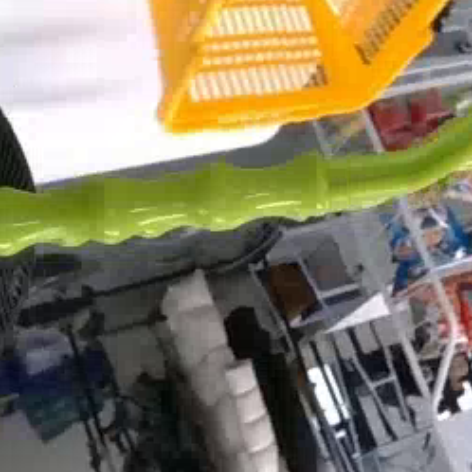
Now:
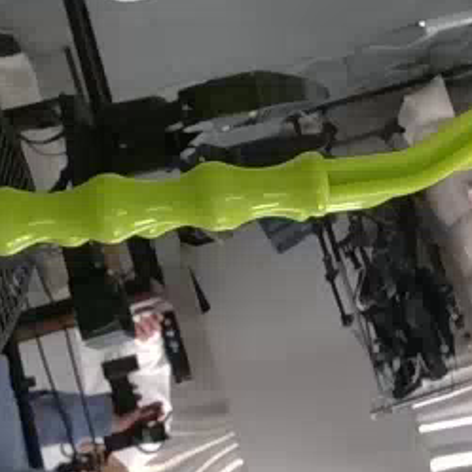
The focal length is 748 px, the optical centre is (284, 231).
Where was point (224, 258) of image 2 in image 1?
out of view
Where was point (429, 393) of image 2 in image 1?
out of view
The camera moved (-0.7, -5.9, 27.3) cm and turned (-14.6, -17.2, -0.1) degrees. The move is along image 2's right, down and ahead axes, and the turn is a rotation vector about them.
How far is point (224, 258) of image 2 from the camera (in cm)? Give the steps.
In image 1: out of view, so can't triangulate
Estimated depth ≈ 511.3 cm
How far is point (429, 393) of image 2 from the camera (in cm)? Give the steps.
In image 1: out of view, so can't triangulate
Estimated depth ≈ 366.6 cm
